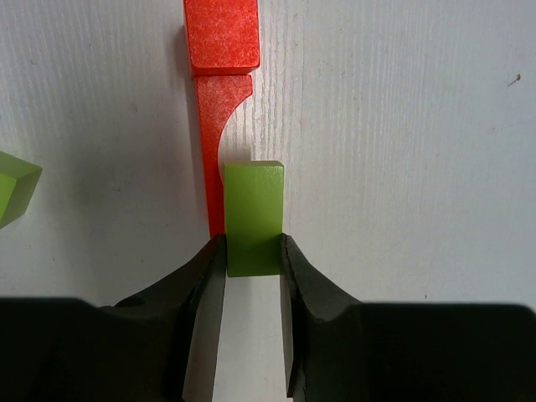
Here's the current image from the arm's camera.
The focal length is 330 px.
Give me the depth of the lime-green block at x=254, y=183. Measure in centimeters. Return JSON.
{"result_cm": 13.6}
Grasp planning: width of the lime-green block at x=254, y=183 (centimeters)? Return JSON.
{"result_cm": 2.4}
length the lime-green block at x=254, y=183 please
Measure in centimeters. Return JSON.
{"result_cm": 5.1}
